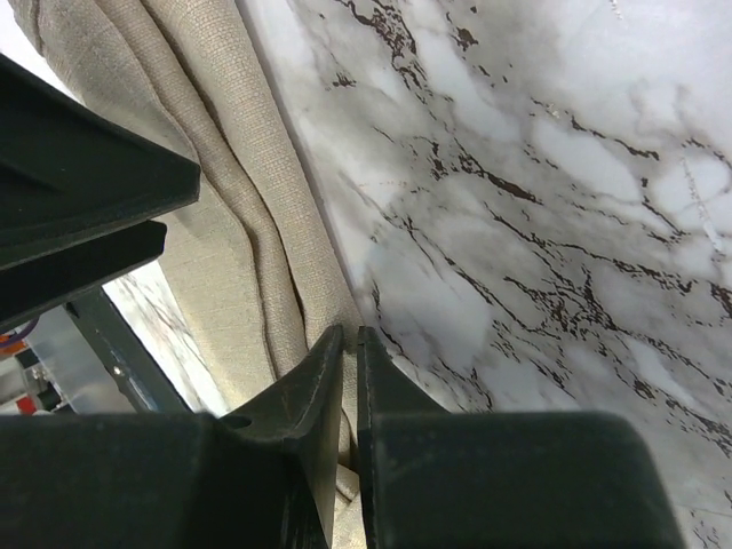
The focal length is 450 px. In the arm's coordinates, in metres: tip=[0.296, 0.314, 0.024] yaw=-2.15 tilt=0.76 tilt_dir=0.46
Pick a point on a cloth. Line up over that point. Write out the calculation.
Cloth: at (168, 69)
Where the gripper would land: (365, 325)
Error right in the picture ≈ -0.059 m
Error up in the picture ≈ 0.080 m
Picture right, in the arm's axes = (cos(yaw), sin(yaw)) = (cos(-2.15), sin(-2.15)) = (-0.547, -0.837)
Picture up, in the arm's axes = (-sin(yaw), cos(yaw)) = (0.837, -0.547)
Move = error right * picture right + error up * picture up = -0.059 * (-0.547, -0.837) + 0.080 * (0.837, -0.547) = (0.099, 0.006) m
Target = tip + move = (0.296, 0.314) + (0.099, 0.006) = (0.395, 0.320) m
Length of the move = sqrt(0.099^2 + 0.006^2) = 0.099 m
Lined up already (within 0.02 m)? 0.099 >= 0.02, so no
